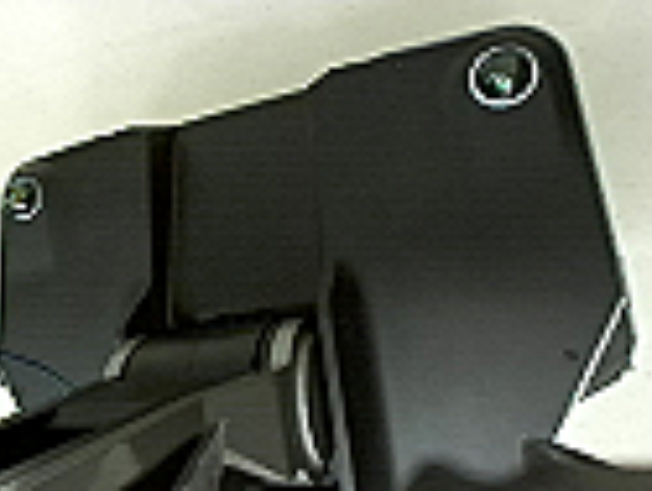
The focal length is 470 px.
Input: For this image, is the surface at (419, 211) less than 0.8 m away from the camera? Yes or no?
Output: yes
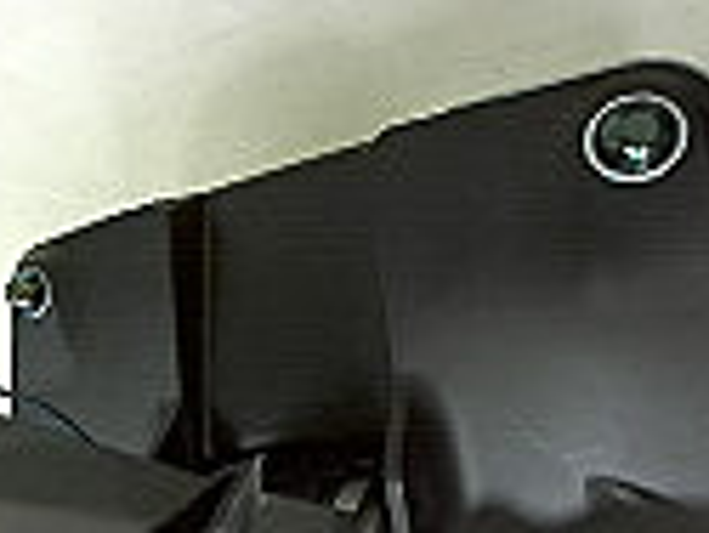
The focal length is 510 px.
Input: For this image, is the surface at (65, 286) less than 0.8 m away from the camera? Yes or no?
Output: yes
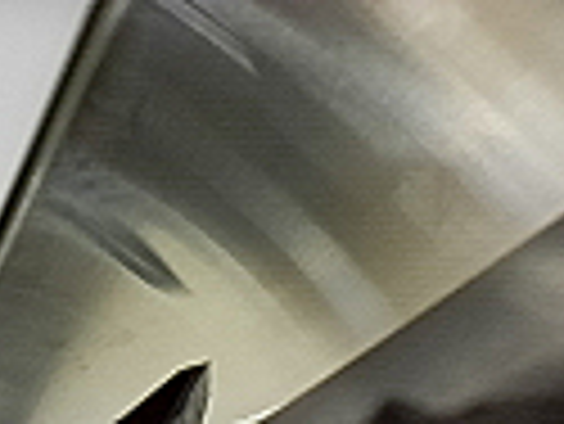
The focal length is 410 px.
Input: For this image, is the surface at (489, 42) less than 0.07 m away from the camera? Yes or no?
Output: no
